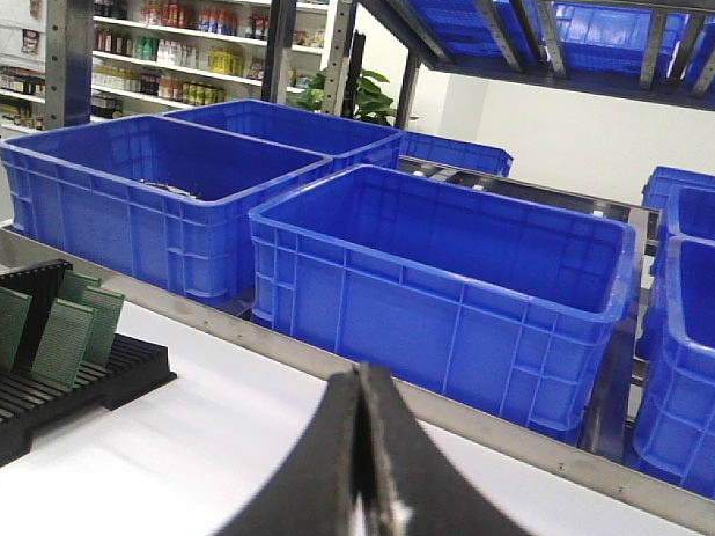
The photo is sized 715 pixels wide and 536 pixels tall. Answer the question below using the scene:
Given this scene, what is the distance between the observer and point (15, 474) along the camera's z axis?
47.3 cm

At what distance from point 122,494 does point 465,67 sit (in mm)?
2294

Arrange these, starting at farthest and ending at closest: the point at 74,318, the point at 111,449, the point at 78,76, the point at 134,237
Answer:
the point at 78,76 > the point at 134,237 > the point at 74,318 > the point at 111,449

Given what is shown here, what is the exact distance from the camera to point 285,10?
1448 mm

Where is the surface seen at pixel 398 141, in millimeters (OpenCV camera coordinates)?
(86, -265, 1195)

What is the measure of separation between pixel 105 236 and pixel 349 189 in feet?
1.218

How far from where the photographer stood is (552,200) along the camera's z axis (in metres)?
1.440

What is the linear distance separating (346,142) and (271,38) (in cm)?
41.8

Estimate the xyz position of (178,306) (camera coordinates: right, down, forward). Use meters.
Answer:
(-0.245, 0.052, 0.782)

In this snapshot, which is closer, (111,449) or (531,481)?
(111,449)

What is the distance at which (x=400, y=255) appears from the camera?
3.111ft

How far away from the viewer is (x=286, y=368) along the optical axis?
0.715 meters

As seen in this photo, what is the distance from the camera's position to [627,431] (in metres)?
0.624

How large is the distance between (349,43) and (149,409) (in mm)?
1500

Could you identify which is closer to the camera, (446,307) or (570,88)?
(446,307)

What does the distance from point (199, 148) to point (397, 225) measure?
0.425 meters

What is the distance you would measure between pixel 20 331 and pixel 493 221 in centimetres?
63.3

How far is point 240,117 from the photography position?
136.2 centimetres

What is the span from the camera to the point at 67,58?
961 millimetres

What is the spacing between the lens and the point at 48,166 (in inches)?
32.08

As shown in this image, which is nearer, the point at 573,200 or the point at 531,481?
the point at 531,481

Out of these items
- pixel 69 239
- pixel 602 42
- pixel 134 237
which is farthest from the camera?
pixel 602 42

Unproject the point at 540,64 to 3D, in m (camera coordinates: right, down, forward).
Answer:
(0.722, -0.803, 2.257)
